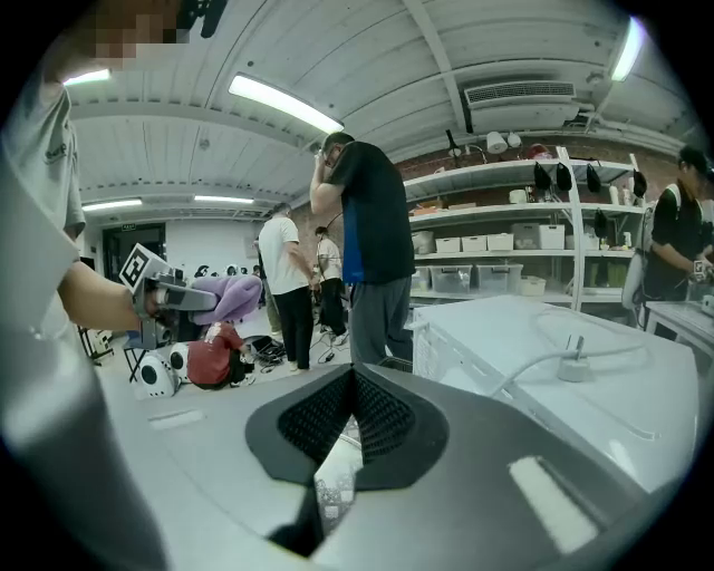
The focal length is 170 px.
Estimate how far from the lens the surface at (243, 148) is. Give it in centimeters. 183 cm
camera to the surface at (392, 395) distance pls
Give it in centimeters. 7 cm
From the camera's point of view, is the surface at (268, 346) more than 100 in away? no
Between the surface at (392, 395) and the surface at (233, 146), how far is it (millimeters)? 3140 mm
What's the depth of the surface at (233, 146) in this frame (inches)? 67 in
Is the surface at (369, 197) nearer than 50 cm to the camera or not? no
